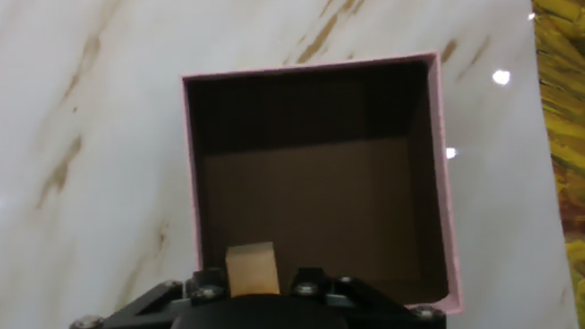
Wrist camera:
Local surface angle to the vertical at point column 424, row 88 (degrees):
0
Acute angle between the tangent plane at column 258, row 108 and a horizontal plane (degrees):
1
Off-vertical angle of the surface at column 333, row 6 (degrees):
90
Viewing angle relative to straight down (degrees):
4
